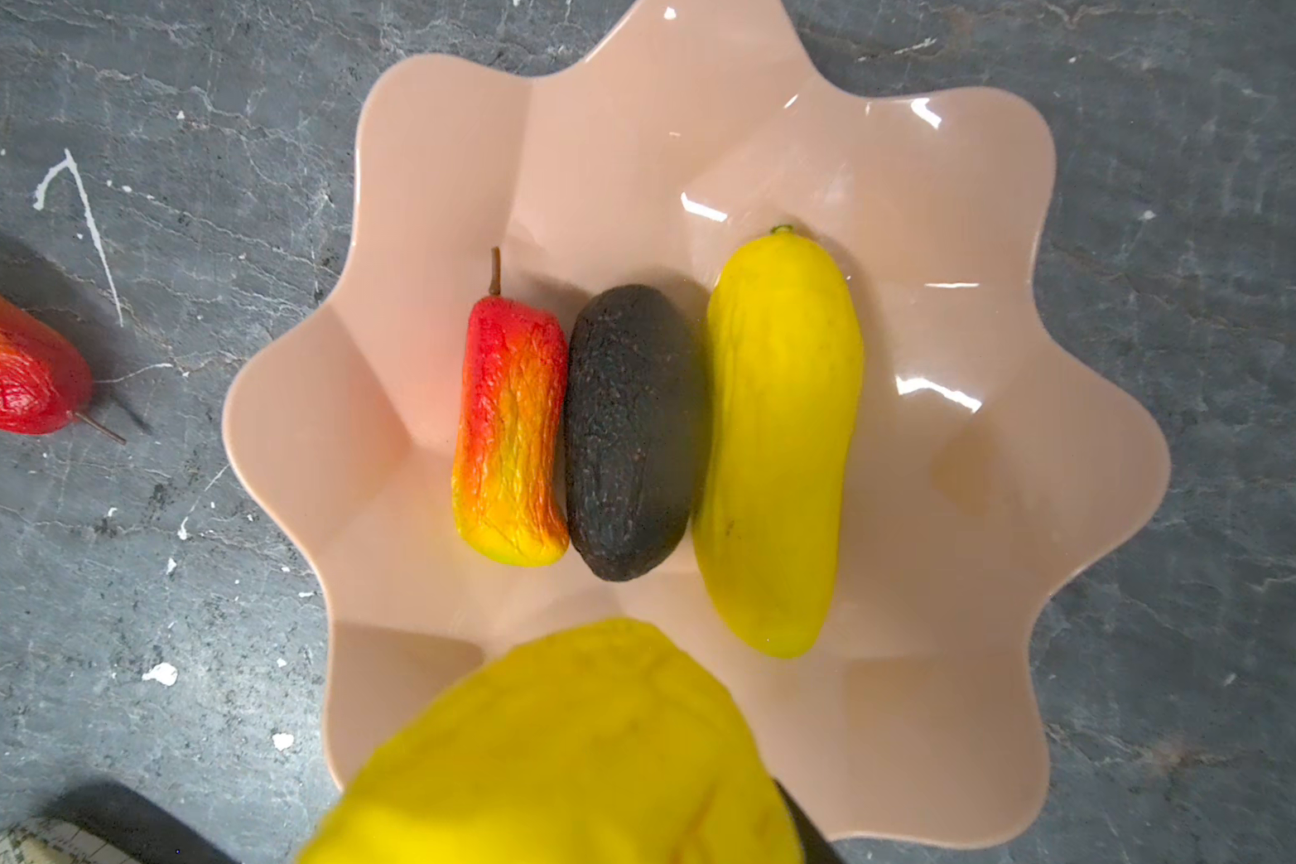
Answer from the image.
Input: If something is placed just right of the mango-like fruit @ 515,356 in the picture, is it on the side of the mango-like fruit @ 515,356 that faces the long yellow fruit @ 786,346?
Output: Yes
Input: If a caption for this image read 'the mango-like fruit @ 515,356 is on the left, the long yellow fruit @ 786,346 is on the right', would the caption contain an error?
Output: No
